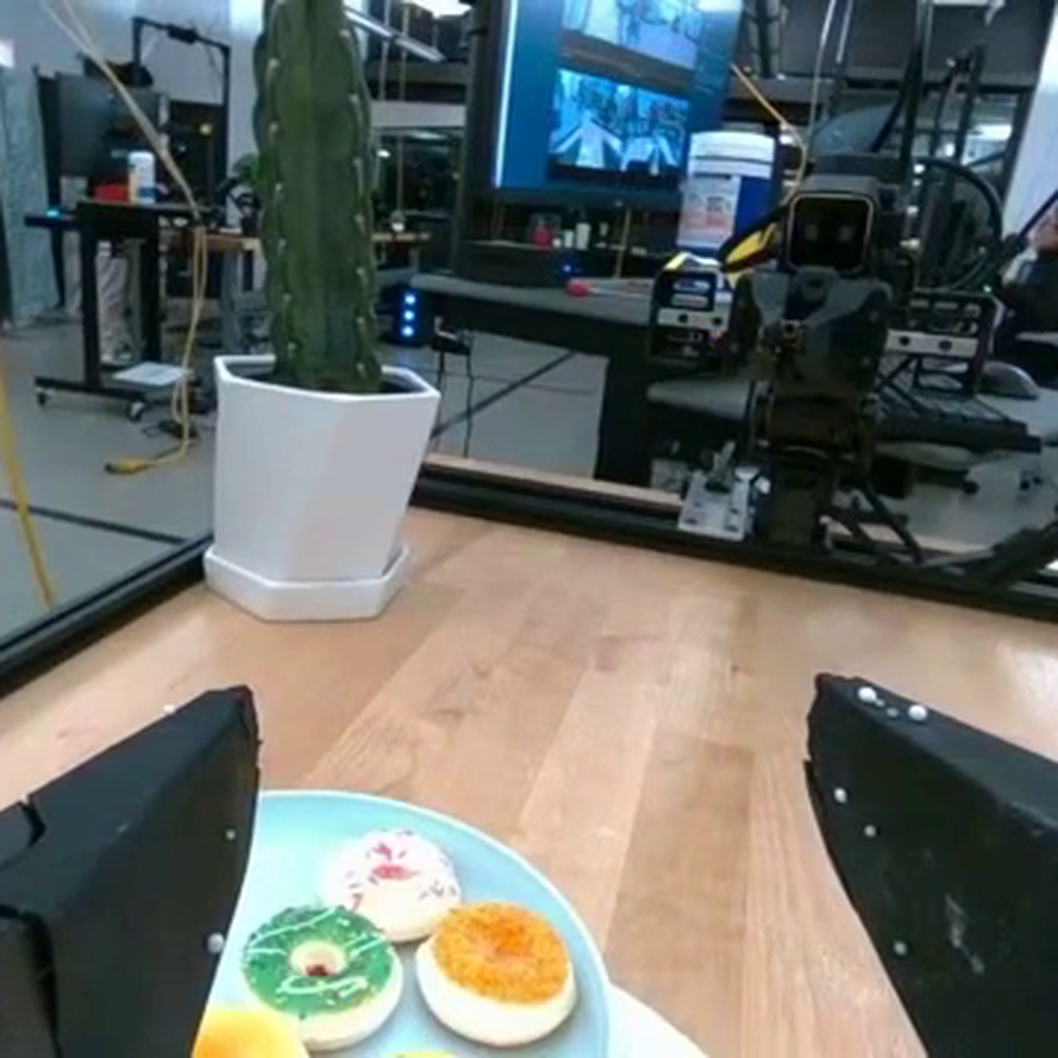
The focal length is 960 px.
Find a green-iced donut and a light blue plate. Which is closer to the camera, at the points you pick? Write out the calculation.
Green-iced donut: pixel (321, 956), depth ≈ 29.8 cm
Light blue plate: pixel (307, 821), depth ≈ 36.5 cm
Comparison: 29.8 < 36.5
Closer: green-iced donut
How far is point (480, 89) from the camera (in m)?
1.183
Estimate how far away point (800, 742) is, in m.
0.484
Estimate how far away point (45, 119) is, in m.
4.253
